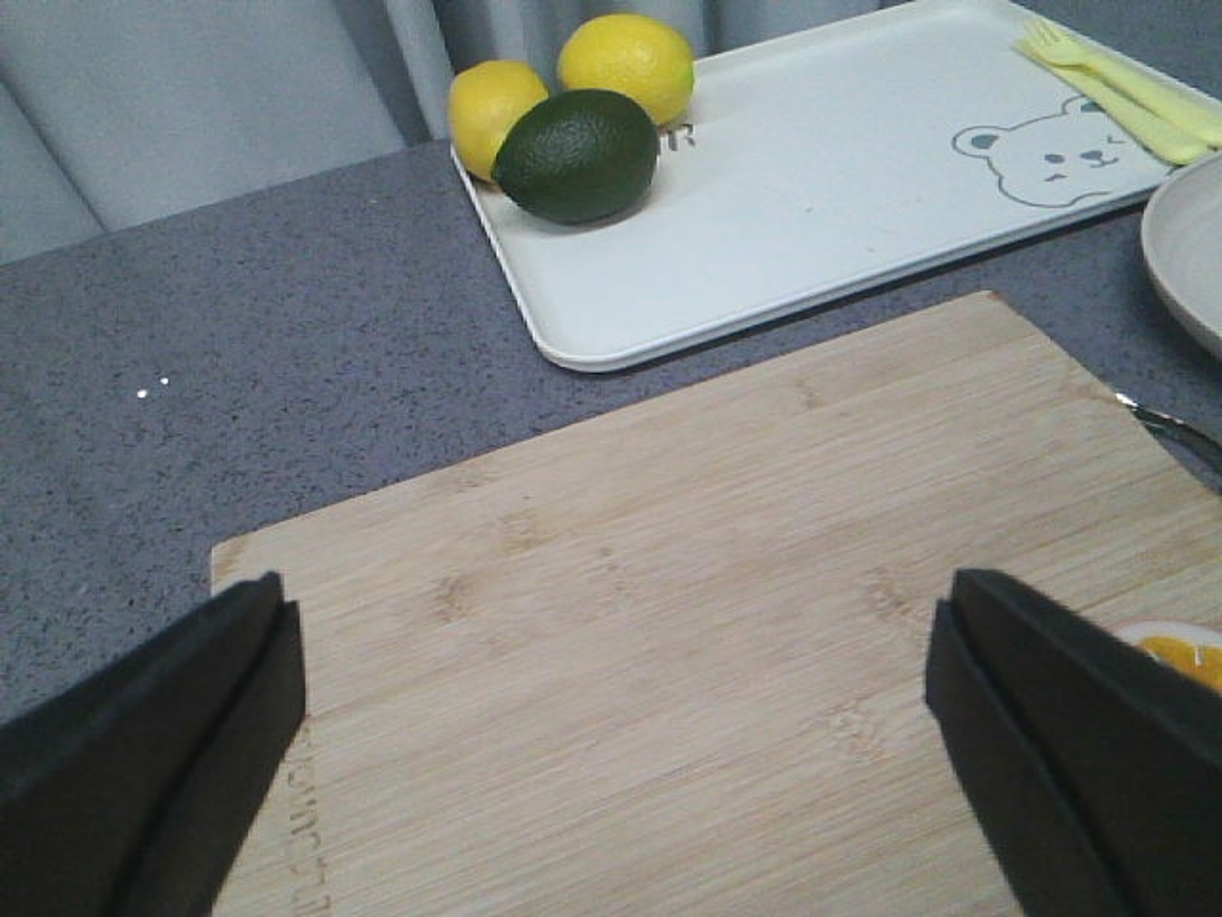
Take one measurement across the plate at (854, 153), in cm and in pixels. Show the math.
Actual size ≈ 33.5 cm
Edges: (503, 265), (1063, 83)
Size in the image = √((1063 − 503)² + (265 − 83)²) = 589 px
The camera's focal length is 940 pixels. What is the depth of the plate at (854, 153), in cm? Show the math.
Distance from the camera = focal length × actual size / size in the image = 940 × 33.5 / 589 = 53.5 cm
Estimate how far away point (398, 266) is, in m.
0.494
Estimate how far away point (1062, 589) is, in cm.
28.9
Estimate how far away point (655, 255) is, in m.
0.469
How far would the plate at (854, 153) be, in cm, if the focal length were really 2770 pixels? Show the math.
Distance from the camera = focal length × actual size / size in the image = 2770 × 33.5 / 589 = 157.5 cm
